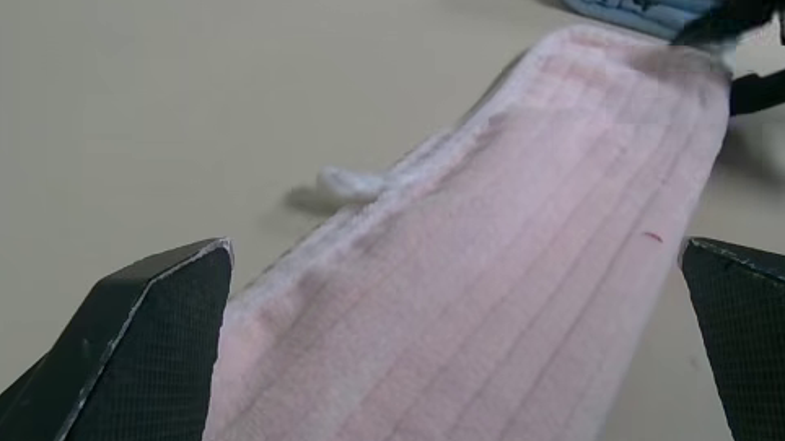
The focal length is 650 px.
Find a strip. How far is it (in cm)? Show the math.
Location: (495, 301)
Edge pixels: (281, 257), (610, 403)
Size in the image = sqrt((610 - 281)^2 + (403 - 257)^2) = 360 px
Actual size: about 12.0 cm
Depth = focal length * actual size / size in the image = 650 * 12.0 / 360 = 21.7 cm
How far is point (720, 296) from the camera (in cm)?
8.9
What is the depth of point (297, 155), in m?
0.273
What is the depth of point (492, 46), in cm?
40.2
